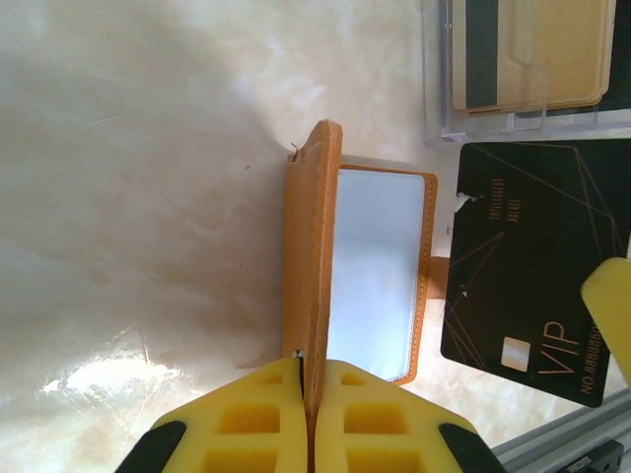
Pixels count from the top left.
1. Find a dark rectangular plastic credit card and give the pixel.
column 522, row 256
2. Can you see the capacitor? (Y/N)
N
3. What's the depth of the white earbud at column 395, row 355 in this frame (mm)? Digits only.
no white earbud in this image
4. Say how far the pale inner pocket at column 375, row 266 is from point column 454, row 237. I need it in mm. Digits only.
35
